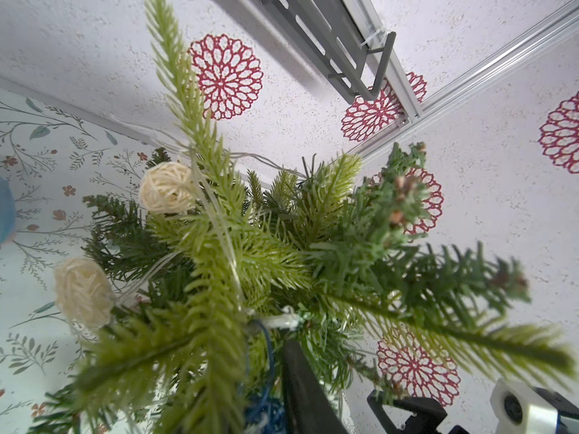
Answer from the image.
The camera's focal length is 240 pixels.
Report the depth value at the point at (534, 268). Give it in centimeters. 52.8 cm
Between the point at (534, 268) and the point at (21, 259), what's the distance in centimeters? 84.2 cm
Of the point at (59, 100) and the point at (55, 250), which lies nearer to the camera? The point at (55, 250)
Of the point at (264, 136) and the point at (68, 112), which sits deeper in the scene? The point at (264, 136)
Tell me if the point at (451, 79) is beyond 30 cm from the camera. Yes
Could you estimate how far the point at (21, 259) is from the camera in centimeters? 25.9 cm
